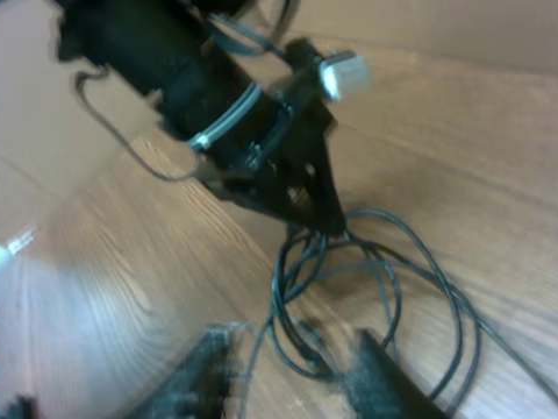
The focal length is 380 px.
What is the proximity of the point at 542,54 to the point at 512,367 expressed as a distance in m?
0.35

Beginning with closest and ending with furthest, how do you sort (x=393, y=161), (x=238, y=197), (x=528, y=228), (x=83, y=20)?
(x=83, y=20), (x=238, y=197), (x=528, y=228), (x=393, y=161)

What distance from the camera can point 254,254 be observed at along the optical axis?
487 millimetres

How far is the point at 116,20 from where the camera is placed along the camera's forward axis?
0.19 meters

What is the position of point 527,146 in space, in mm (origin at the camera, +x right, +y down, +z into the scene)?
(264, -67, 384)

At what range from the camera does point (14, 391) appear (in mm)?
563

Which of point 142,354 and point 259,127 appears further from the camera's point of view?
point 142,354

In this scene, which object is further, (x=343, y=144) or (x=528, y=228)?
(x=343, y=144)

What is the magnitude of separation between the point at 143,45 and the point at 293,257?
0.973 feet

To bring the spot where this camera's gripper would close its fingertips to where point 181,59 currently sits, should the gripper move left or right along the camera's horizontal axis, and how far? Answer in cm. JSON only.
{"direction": "left", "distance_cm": 5.5}

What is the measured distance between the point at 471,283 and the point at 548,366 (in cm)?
8.5

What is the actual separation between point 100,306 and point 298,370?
35.6 centimetres

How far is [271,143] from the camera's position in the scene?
0.707ft

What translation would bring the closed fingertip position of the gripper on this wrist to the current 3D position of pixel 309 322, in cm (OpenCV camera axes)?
(2.8, 8.4, 29.8)

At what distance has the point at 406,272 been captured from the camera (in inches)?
14.62

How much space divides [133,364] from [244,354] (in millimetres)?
166

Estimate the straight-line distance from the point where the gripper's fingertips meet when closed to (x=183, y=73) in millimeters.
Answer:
160

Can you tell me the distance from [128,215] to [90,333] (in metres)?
0.21

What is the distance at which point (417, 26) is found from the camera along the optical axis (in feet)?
1.75

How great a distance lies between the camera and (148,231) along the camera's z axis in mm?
633

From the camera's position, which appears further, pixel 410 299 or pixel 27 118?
pixel 27 118

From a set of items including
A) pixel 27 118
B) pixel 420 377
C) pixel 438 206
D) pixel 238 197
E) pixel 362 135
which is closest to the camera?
pixel 238 197

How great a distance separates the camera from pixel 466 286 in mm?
335

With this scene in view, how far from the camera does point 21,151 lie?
0.78 m

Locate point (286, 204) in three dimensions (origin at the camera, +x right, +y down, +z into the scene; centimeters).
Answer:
(0.5, -0.3, 23.9)

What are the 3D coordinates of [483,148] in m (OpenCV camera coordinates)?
(0.230, -0.069, 0.411)

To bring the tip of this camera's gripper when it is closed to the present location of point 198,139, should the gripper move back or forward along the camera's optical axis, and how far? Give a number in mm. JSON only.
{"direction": "forward", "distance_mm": 125}
